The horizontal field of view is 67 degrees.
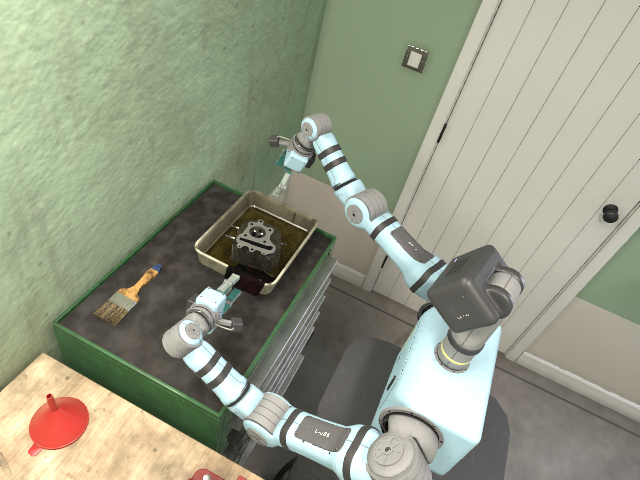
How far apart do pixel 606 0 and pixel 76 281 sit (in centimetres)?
174.1

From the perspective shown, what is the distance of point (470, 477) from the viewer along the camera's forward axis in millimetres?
994

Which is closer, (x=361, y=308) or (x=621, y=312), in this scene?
(x=621, y=312)

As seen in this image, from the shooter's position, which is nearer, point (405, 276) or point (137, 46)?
point (137, 46)

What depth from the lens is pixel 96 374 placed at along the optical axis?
3.927 feet

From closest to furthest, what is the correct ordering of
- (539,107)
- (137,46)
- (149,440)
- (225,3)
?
(137,46), (149,440), (225,3), (539,107)

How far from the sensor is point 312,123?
116.3 centimetres

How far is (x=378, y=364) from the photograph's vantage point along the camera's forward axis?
3.740 feet

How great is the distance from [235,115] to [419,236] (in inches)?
45.77

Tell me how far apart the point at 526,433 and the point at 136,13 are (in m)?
2.33

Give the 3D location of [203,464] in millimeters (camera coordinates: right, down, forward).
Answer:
(-252, 486, 1038)

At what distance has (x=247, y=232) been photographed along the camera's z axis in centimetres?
134.2

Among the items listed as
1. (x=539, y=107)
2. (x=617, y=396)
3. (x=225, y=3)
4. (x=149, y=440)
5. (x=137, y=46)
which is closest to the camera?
(x=137, y=46)

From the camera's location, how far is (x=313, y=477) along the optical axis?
3.648 feet

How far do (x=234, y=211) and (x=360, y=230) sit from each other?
1106mm

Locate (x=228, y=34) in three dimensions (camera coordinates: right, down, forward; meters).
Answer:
(-0.247, -0.554, 1.292)

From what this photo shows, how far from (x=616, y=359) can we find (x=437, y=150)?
1.35 metres

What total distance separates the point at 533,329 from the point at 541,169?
2.900 ft

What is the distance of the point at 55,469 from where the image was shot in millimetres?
973

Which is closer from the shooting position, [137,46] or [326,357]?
[137,46]

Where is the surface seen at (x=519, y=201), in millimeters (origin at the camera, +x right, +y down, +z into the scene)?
(840, -162, 2017)

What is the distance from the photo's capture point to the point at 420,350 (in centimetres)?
90.7

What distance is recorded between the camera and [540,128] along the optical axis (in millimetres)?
1808
